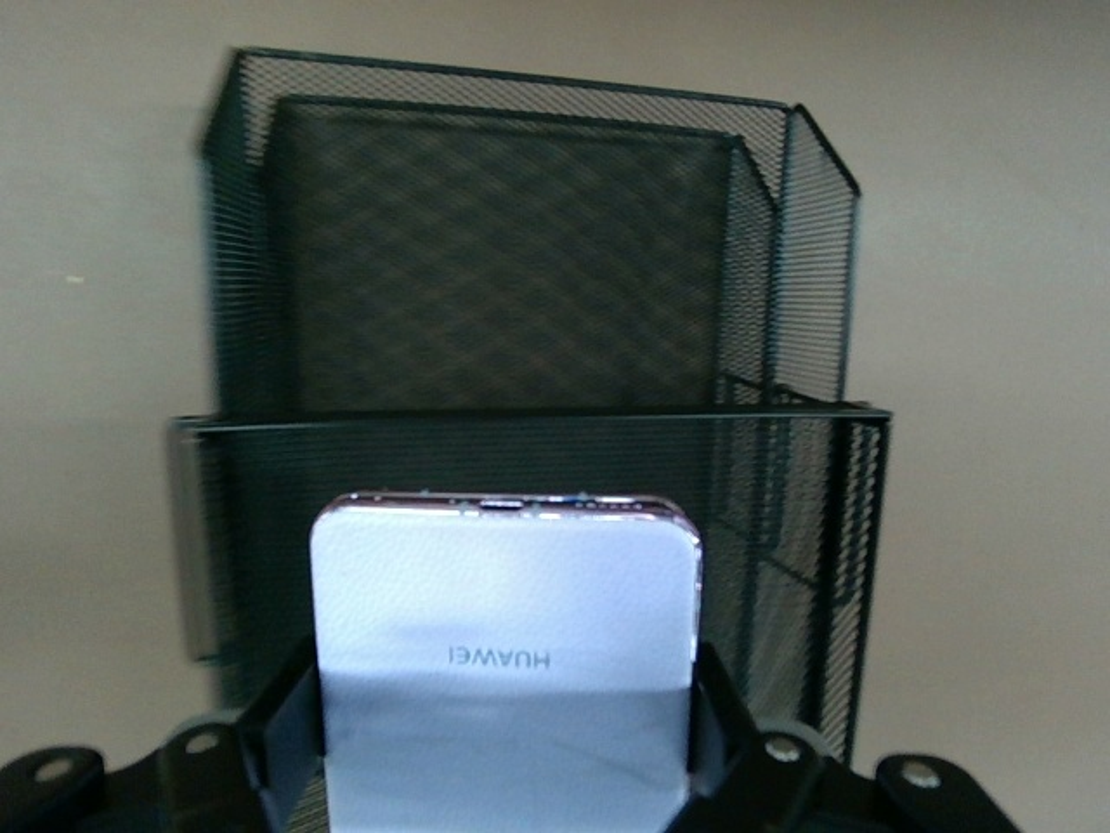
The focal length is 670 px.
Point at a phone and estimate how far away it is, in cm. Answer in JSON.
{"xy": [507, 637], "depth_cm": 12.9}
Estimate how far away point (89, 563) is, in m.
0.343
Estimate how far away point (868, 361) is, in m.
0.423
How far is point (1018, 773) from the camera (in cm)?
51.3
